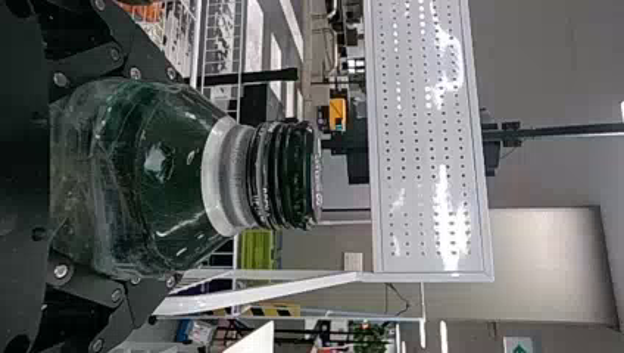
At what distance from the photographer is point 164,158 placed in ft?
0.29

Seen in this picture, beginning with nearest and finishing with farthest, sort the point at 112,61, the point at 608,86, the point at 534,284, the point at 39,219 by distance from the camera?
the point at 39,219 → the point at 112,61 → the point at 534,284 → the point at 608,86

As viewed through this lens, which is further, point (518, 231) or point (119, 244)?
point (518, 231)

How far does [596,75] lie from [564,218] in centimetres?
115.4

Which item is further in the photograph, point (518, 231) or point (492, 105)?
point (492, 105)

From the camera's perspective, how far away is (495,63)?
2.69 m

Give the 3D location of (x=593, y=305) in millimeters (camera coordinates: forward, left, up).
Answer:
(2127, -1857, -873)

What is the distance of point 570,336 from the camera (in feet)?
8.41

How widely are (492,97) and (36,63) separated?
3.09 meters

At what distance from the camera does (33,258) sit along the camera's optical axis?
0.07 metres

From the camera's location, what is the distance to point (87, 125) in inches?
3.41

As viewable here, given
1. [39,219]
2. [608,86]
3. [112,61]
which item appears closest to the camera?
[39,219]

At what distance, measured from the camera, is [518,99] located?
2.63 metres

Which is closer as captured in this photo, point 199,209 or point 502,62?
point 199,209

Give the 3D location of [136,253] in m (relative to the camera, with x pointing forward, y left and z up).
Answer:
(0.091, 0.052, -0.023)

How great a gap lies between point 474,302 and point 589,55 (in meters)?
2.10

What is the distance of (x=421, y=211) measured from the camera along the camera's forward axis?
20.03 inches

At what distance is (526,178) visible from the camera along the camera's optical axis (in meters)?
2.44

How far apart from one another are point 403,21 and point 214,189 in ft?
1.95

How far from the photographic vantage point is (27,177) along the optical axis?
0.229 feet

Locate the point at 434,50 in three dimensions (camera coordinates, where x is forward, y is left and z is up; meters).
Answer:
(0.565, -0.210, 0.221)

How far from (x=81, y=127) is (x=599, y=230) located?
3.00 metres

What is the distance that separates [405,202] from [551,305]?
2.27 meters
